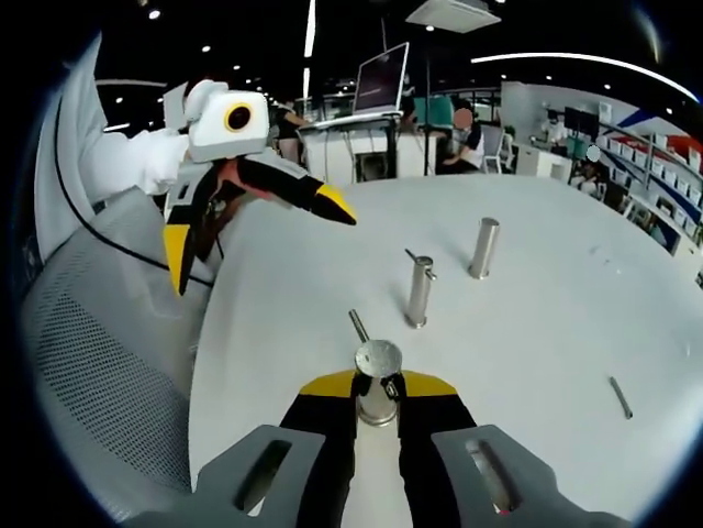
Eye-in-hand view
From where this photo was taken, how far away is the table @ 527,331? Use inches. Looks like 6.6 inches.
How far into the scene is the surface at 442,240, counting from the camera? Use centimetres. The depth is 30.4 centimetres.
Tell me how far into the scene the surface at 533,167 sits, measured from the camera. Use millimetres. Estimated at 2318 millimetres.
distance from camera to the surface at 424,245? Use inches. About 11.6 inches.
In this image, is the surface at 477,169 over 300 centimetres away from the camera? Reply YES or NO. NO.
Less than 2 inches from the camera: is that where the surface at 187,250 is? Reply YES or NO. NO.
